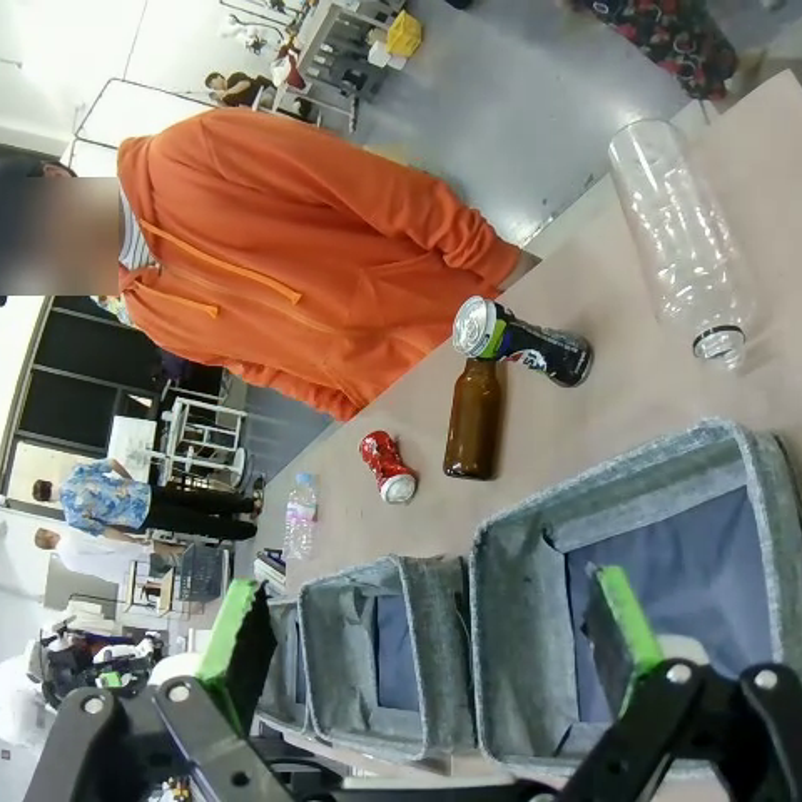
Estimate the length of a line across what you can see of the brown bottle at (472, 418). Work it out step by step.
Physical span ≈ 5.3 cm
Edge pixels: (451, 416), (498, 422)
Span in the image = √((498 - 451)² + (422 - 416)²) = 47 px
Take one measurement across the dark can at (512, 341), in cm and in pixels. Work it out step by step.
Physical span ≈ 14.1 cm
Edge pixels: (454, 319), (589, 370)
Span in the image = √((589 - 454)² + (370 - 319)²) = 144 px
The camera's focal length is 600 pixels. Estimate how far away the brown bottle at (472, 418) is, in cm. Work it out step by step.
Distance from the camera = focal length · physical span / span in the image = 600 · 5.3 / 47 = 67.7 cm
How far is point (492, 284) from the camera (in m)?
0.98
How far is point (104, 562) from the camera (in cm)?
455.8
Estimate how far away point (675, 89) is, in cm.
168.6
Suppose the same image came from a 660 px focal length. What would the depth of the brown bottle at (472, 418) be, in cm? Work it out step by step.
Distance from the camera = focal length · physical span / span in the image = 660 · 5.3 / 47 = 74.4 cm
